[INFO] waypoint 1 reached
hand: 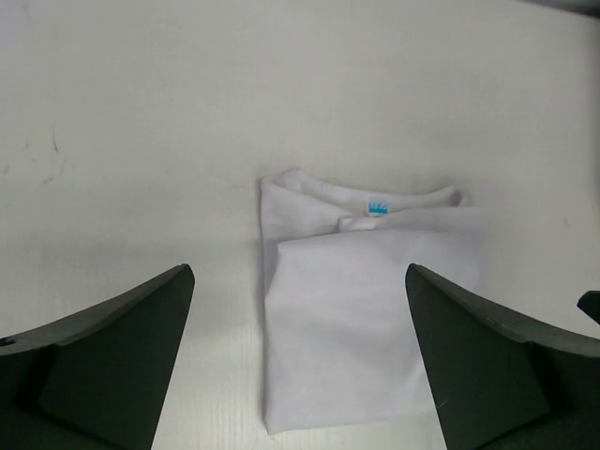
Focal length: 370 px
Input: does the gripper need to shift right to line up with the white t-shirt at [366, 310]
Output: Yes.
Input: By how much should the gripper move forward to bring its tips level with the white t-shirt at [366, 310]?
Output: About 8 cm along the axis.
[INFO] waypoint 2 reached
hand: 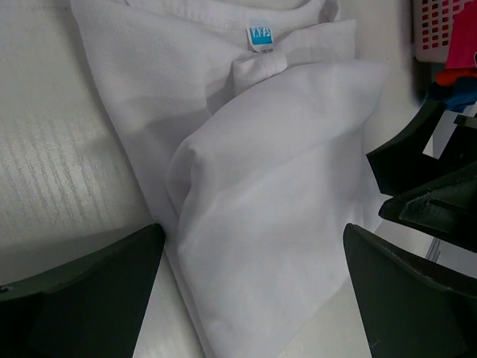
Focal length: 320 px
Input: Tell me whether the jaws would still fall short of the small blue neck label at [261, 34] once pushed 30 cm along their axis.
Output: No.
